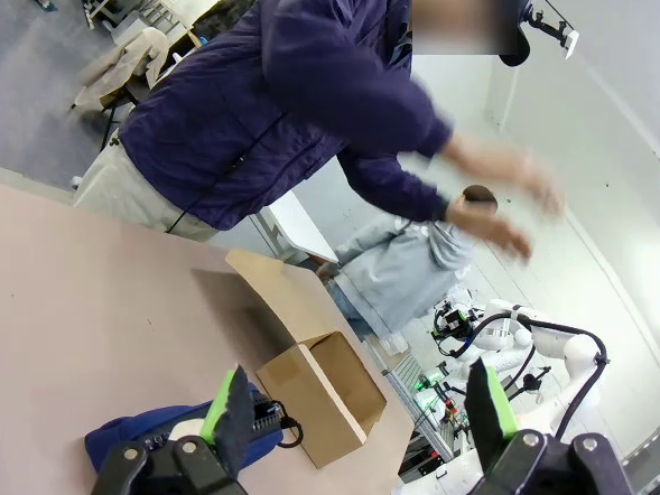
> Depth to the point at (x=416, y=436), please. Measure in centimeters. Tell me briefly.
The camera is separated from the point at (x=416, y=436) by 220.4cm.
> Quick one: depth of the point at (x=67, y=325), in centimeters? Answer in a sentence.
Along the camera's viewing axis, the point at (x=67, y=325) is 33.7cm out.
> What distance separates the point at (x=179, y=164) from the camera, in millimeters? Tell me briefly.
The point at (x=179, y=164) sits 663mm from the camera.
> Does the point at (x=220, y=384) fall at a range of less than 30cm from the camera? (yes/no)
no
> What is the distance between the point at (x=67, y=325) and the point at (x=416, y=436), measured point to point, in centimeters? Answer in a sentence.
In the real scene, the point at (x=67, y=325) and the point at (x=416, y=436) are separated by 227.4cm, point to point.
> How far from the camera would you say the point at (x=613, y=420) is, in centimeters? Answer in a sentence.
Along the camera's viewing axis, the point at (x=613, y=420) is 286.9cm out.
